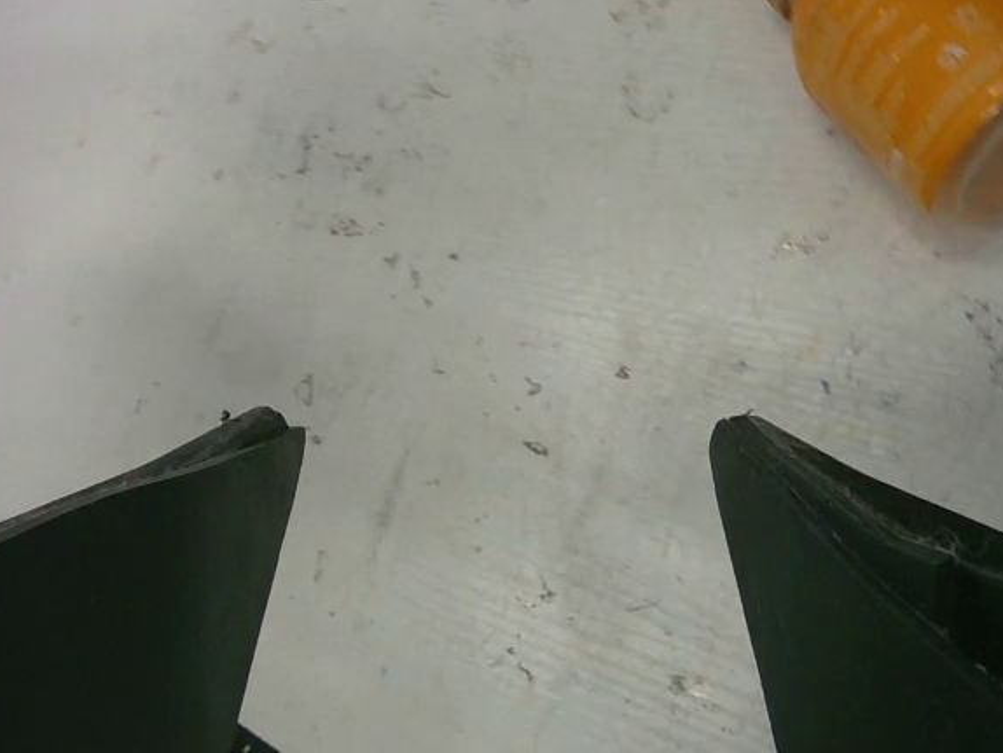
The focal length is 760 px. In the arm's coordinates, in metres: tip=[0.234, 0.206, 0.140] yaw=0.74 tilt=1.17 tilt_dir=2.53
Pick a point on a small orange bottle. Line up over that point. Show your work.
Small orange bottle: pixel (979, 79)
Where the gripper would land: (686, 468)
Error right in the image: about 0.098 m
Error up in the image: about 0.089 m
Image right, in the arm's axes = (cos(yaw), sin(yaw)) = (cos(0.74), sin(0.74)) = (0.738, 0.674)
Image up, in the arm's axes = (-sin(yaw), cos(yaw)) = (-0.674, 0.738)
Move = error right * image right + error up * image up = 0.098 * (0.738, 0.674) + 0.089 * (-0.674, 0.738) = (0.012, 0.132) m
Goal = tip + move = (0.234, 0.206) + (0.012, 0.132) = (0.246, 0.338) m
Distance to move = sqrt(0.012^2 + 0.132^2) = 0.133 m
Lined up already (within 0.02 m)? 0.133 >= 0.02, so no
